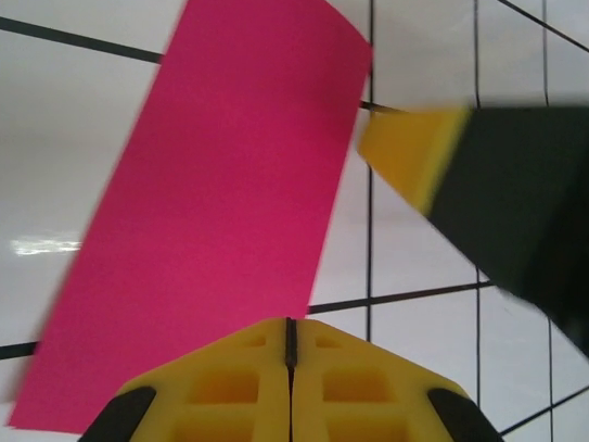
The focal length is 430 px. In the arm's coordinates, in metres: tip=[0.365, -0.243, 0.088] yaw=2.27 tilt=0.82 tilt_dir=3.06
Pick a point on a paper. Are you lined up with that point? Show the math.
Paper: pixel (222, 192)
Going straight down, the gripper lands at: (160, 291)
Gap right in the picture ≈ 0.024 m
Gap up in the picture ≈ 0.038 m
Picture right, in the arm's axes = (cos(yaw), sin(yaw)) = (cos(2.27), sin(2.27)) = (-0.644, 0.765)
Picture up, in the arm's axes = (-sin(yaw), cos(yaw)) = (-0.765, -0.644)
Move = gap right × picture right + gap up × picture up = 0.024 × (-0.644, 0.765) + 0.038 × (-0.765, -0.644) = (-0.045, -0.006) m
Goal = tip + move = (0.365, -0.243) + (-0.045, -0.006) = (0.320, -0.249) m
Distance to move = √((-0.045)² + (-0.006)²) = 0.045 m
Lined up (within 0.02 m)? 0.045 ≥ 0.02, so no
